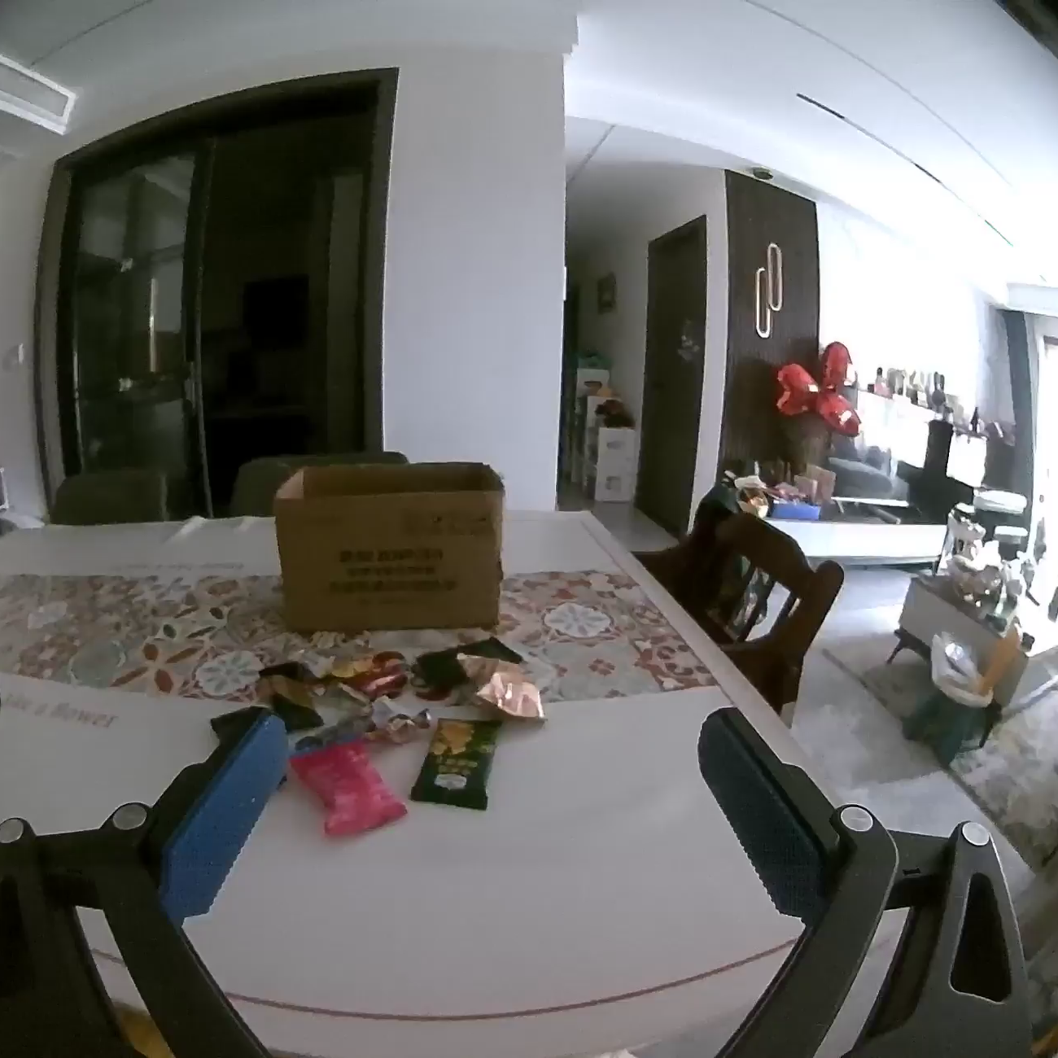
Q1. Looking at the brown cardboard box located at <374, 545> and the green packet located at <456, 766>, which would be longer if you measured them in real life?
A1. brown cardboard box

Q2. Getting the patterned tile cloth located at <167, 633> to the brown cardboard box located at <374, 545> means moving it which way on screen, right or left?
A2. right

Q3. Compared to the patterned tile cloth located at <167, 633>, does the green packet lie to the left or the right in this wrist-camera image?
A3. right

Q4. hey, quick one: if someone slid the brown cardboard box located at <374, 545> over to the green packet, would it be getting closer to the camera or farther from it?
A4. closer

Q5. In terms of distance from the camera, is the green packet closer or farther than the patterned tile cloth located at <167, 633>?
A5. closer

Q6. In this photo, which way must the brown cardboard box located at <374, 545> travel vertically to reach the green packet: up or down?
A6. down

